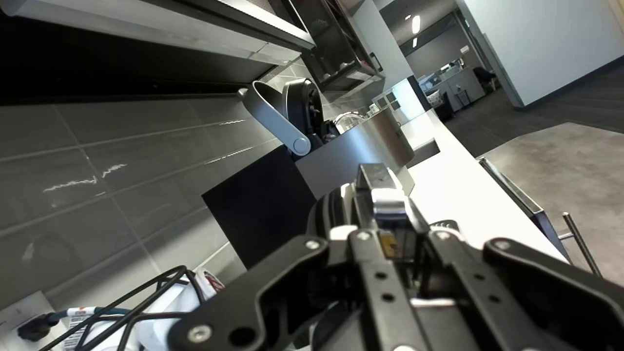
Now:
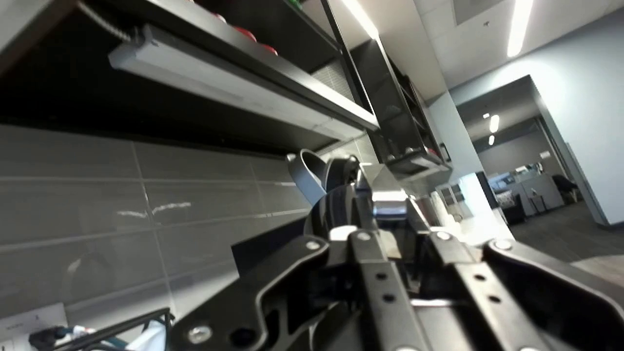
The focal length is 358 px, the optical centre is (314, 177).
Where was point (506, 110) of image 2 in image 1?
[426, 9]
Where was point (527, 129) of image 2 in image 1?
[446, 26]
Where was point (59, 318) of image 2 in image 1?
[43, 306]
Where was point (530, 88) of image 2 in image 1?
out of view
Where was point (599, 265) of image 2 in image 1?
[520, 144]
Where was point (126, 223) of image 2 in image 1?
[79, 195]
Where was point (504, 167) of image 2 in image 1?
[430, 67]
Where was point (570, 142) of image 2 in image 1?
[487, 32]
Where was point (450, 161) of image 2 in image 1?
[381, 70]
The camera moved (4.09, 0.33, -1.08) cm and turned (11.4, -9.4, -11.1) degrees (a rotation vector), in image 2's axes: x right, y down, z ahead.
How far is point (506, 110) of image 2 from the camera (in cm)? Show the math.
Match in image 1: (426, 9)
Lens distortion: small
With the camera's turn undone = (426, 9) rotated by (-11.4, 9.4, 11.1) degrees = (509, 110)
Shift in x = 509 − 506 = 3 px, too small to triangulate
Depth by eye ≈ 572.3 cm
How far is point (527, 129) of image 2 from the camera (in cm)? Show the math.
Match in image 1: (446, 26)
Lens distortion: small
With the camera's turn undone = (446, 26) rotated by (-11.4, 9.4, 11.1) degrees = (529, 129)
Shift in x = 529 − 527 = 2 px, too small to triangulate
Depth by eye ≈ 595.4 cm
